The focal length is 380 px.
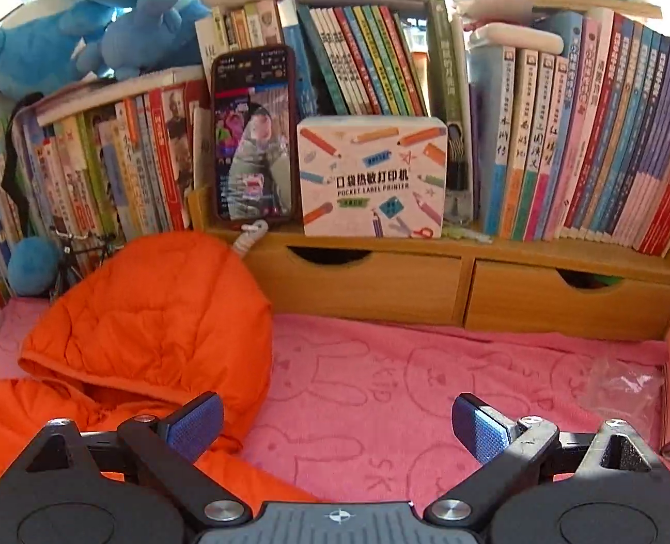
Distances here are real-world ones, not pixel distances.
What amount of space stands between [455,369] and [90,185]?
1.402 ft

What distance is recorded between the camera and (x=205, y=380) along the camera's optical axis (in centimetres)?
22.4

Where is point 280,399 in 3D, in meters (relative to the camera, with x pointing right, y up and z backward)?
(-0.043, -0.099, -0.287)

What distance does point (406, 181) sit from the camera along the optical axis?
293 mm

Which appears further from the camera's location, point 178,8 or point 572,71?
point 178,8

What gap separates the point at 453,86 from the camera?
30.6cm

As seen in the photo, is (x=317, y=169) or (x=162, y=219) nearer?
(x=317, y=169)

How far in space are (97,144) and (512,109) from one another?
1.379 ft

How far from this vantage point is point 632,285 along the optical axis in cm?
28.2

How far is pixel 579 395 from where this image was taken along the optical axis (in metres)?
0.263

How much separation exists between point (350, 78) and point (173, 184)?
187mm

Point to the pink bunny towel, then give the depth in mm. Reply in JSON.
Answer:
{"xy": [408, 404], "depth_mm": 278}

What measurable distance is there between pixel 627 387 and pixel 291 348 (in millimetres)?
310

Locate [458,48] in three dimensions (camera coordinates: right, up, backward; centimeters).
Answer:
(10.4, 19.4, -27.9)

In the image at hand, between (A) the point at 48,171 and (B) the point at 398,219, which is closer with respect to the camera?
(B) the point at 398,219

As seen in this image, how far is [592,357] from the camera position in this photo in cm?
29.5

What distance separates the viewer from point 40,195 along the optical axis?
1.204 feet

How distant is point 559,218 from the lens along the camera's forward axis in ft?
1.017
